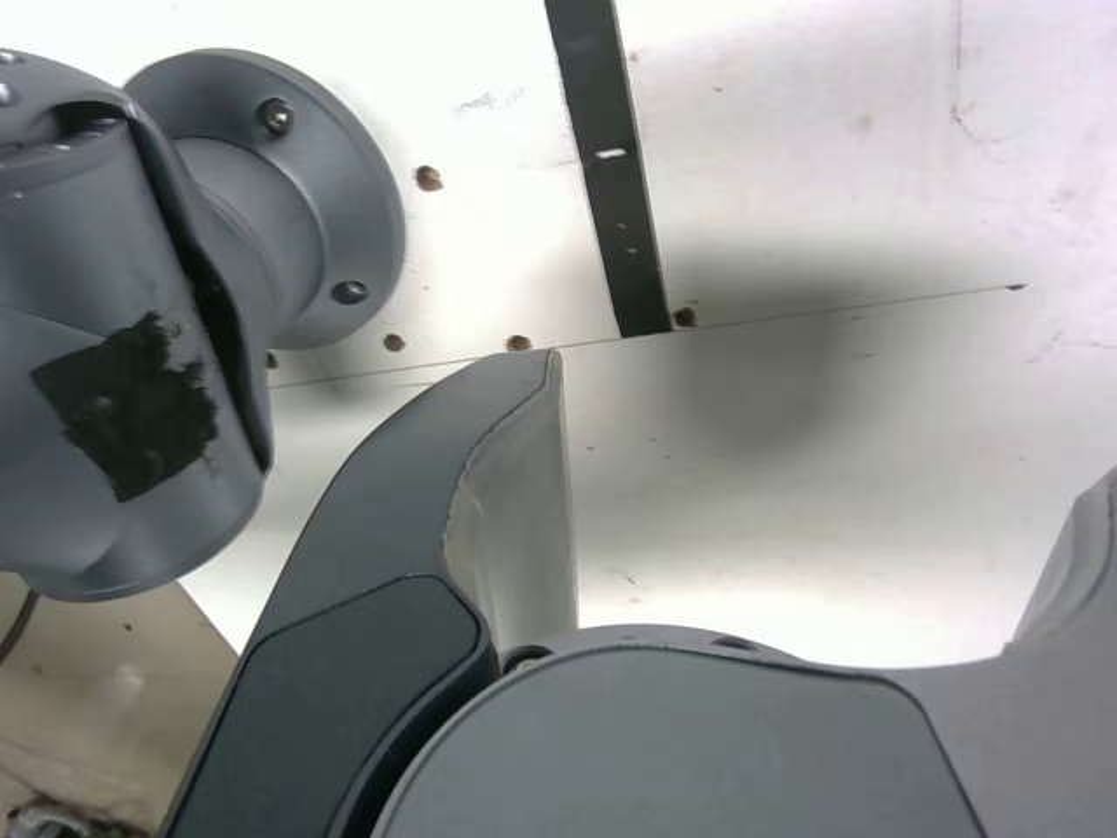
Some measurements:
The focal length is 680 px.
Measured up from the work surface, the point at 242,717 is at 7.8 inches.
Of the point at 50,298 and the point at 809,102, the point at 50,298 is higher.
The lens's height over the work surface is 9.0 inches.
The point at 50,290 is 4.8 inches above the work surface.
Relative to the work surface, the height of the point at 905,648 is 0.0 inches.
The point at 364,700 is 7.7 inches above the work surface.
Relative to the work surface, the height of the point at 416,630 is 7.4 inches.
